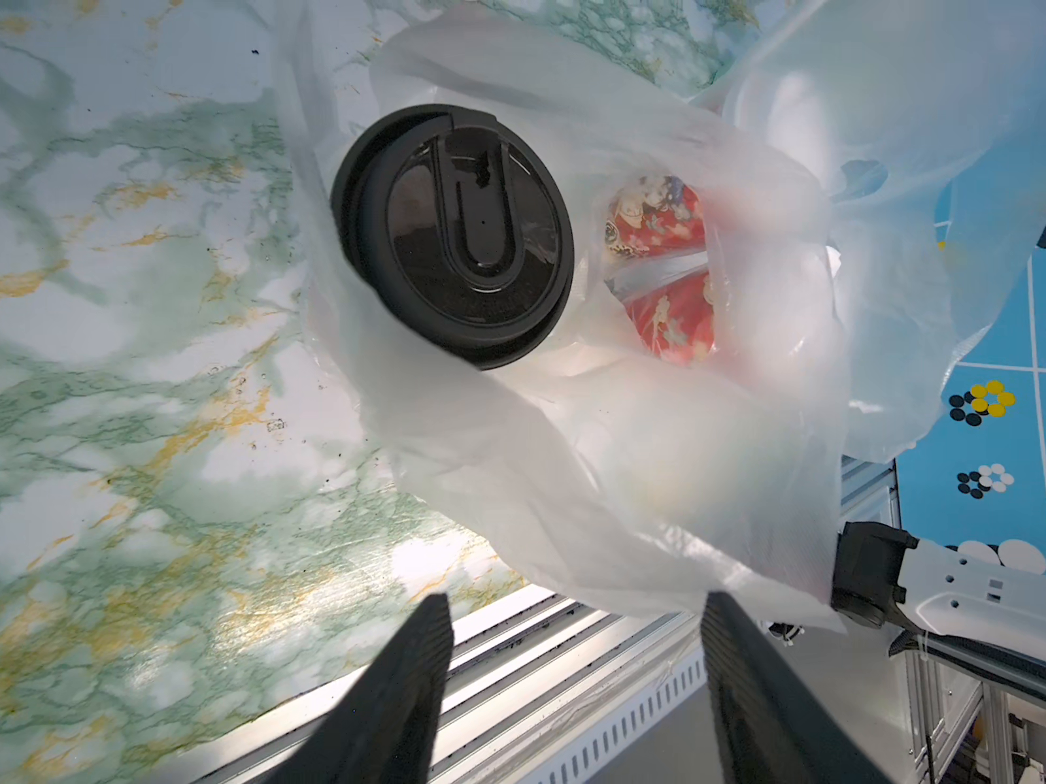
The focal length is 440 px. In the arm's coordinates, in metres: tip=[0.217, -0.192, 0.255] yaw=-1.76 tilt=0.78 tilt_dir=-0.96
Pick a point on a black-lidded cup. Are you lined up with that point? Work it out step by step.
Black-lidded cup: at (455, 234)
Where the gripper would land if lowered straight down: (364, 468)
Gap right in the image ≈ -0.002 m
Gap up in the image ≈ 0.097 m
Image right, in the arm's axes = (cos(yaw), sin(yaw)) = (cos(-1.76), sin(-1.76)) = (-0.188, -0.982)
Image up, in the arm's axes = (-sin(yaw), cos(yaw)) = (0.982, -0.188)
Move = gap right × image right + gap up × image up = -0.002 × (-0.188, -0.982) + 0.097 × (0.982, -0.188) = (0.096, -0.016) m
New position = tip + move = (0.217, -0.192) + (0.096, -0.016) = (0.313, -0.208) m
Distance to move = √(0.096² + (-0.016)²) = 0.097 m
Lined up (within 0.02 m)? 0.097 ≥ 0.02, so no
